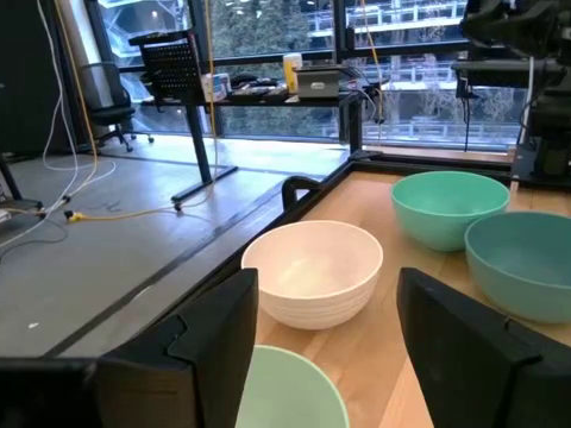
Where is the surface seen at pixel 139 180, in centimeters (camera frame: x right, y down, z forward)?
(-134.0, -31.1, 357.5)

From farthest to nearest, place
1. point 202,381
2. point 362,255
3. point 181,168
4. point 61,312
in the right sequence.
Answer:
1. point 181,168
2. point 61,312
3. point 362,255
4. point 202,381

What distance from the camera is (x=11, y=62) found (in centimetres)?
391.0

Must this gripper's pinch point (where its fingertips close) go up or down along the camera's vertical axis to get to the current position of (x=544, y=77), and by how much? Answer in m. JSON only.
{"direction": "up", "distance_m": 0.267}

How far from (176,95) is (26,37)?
2.455 metres

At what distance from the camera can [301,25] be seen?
3409mm

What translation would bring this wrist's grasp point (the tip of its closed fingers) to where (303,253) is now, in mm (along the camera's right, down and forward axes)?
(10, 28, 353)

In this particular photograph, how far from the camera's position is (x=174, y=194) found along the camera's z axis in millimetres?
3188

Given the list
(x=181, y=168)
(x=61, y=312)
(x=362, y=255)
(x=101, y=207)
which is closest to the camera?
(x=362, y=255)

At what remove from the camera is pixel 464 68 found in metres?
1.087

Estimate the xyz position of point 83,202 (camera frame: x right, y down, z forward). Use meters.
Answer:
(-1.680, -0.093, 3.237)

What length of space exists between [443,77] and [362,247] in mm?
2971

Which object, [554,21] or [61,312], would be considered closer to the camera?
[554,21]

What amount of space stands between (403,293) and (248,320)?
0.135 feet

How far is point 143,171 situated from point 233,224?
164.5 cm

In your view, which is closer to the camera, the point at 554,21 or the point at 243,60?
the point at 554,21

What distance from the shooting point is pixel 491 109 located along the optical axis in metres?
2.734

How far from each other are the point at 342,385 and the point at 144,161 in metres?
4.126

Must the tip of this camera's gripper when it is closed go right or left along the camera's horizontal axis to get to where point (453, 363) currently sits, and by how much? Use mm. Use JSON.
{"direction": "right", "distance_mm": 20}

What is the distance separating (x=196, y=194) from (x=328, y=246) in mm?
2774

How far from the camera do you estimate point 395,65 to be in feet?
10.059

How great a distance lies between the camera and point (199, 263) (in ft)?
7.236

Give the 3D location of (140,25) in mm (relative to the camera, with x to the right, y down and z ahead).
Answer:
(-1507, -1968, 4048)

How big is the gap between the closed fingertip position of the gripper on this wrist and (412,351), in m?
0.028

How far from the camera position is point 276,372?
28.5 cm

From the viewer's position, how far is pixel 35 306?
79.00 inches

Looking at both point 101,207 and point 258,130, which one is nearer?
point 101,207
